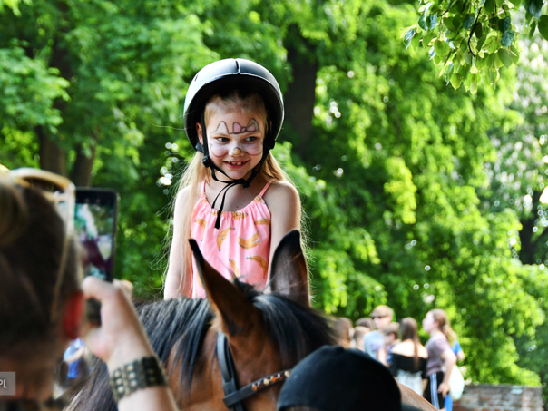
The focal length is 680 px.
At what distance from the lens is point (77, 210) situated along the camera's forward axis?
110cm

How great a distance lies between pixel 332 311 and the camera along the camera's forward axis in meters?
11.7

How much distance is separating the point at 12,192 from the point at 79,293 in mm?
199

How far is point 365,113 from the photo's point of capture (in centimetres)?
1323

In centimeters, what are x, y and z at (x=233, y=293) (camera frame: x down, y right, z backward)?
(20, -9, -153)

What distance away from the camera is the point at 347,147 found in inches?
544

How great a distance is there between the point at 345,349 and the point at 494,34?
2415 mm

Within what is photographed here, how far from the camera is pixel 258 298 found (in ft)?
5.30

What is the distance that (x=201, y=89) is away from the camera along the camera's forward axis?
2.40 meters

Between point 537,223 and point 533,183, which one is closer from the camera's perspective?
point 533,183

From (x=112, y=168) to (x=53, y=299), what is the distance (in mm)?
9244

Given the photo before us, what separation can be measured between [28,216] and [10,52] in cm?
869

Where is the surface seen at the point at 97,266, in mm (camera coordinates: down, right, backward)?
(99, -289, -1109)

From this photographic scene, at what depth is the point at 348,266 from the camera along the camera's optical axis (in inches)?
475

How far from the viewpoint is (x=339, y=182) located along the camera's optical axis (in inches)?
545

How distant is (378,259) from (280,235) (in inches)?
435

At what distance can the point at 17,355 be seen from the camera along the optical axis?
103cm

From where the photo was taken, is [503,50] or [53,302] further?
[503,50]

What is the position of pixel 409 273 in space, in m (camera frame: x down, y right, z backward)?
(1.38, 2.75, -13.97)

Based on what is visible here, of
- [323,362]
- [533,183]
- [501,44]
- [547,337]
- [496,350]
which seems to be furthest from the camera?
[547,337]

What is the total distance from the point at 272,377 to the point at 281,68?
1050 centimetres

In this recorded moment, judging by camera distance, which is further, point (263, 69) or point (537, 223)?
point (537, 223)

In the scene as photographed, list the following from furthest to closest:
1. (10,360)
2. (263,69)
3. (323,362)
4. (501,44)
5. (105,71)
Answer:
(105,71) > (501,44) > (263,69) > (323,362) > (10,360)
